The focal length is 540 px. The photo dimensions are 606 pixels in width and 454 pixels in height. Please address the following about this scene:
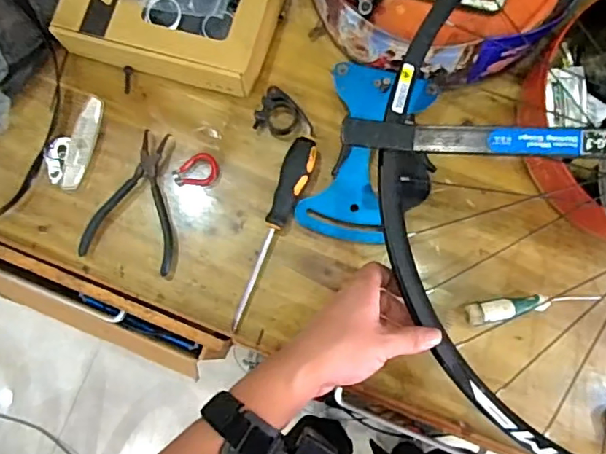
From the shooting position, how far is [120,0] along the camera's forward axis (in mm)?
585

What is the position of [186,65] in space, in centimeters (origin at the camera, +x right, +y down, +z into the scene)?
(-13.4, -18.3, 60.8)

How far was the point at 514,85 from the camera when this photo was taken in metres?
0.644

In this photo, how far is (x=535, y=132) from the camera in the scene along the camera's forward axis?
0.448 m

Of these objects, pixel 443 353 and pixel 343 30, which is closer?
pixel 443 353

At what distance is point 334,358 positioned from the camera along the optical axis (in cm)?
40.0

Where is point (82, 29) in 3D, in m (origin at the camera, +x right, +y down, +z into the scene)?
(-0.249, -0.222, 0.596)

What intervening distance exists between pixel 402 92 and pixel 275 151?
0.620ft

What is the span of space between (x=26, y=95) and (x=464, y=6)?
0.511 metres

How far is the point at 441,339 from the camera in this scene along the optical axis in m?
0.459

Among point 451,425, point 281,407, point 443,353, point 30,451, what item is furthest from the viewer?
point 30,451

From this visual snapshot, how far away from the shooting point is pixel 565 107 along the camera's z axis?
618 millimetres

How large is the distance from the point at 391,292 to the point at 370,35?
276 mm

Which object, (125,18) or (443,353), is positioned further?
(125,18)

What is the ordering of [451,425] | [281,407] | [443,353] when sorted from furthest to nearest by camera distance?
[451,425]
[443,353]
[281,407]

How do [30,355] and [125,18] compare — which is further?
[30,355]

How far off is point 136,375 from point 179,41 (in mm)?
1025

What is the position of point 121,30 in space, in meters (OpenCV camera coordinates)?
(-0.202, -0.217, 0.589)

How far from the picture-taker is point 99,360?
133.7 centimetres

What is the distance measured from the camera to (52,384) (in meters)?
1.355

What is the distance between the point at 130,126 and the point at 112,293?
199 millimetres

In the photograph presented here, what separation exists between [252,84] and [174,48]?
3.76 inches

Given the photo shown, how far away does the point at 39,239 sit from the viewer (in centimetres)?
61.5
